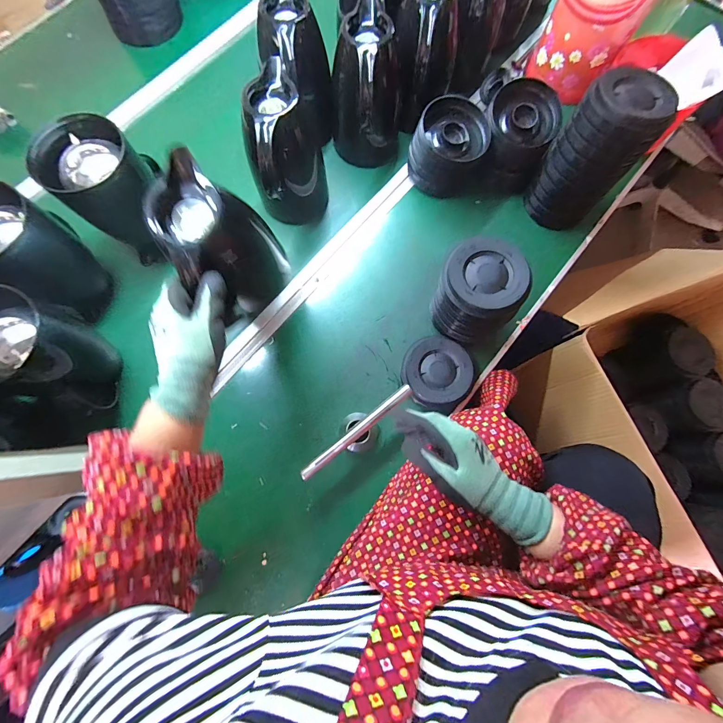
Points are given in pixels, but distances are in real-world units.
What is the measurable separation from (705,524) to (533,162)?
940 millimetres

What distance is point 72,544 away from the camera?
27.0 centimetres

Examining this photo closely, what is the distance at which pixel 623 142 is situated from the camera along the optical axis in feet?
1.579

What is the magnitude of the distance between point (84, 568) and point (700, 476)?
116.9 centimetres

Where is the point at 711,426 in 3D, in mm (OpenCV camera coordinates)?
(812, 150, 766)

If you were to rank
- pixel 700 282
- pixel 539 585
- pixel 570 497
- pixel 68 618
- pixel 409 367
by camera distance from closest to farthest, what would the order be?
pixel 68 618 → pixel 539 585 → pixel 570 497 → pixel 409 367 → pixel 700 282

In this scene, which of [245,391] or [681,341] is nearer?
[245,391]

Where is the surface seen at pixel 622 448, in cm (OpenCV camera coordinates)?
(47.1, 15.7, 59.5)

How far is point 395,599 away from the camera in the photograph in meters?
0.254

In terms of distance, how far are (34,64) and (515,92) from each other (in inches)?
39.36

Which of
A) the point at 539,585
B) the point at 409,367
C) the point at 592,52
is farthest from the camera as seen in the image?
the point at 592,52

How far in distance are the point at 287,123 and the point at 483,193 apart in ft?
1.278

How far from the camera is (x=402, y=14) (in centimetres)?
54.6

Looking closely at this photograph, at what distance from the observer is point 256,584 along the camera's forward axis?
1.609ft

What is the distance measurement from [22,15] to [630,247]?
90.39 inches

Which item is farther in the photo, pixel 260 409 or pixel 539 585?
pixel 260 409

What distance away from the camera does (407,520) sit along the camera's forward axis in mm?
430

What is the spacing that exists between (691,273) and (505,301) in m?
0.671

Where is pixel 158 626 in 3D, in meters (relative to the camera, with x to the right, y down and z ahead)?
(-0.143, 0.187, 0.233)

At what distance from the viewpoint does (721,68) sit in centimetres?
56.8

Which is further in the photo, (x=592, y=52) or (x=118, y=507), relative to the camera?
(x=592, y=52)

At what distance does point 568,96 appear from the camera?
691 mm

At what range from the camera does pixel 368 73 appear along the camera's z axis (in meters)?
0.491
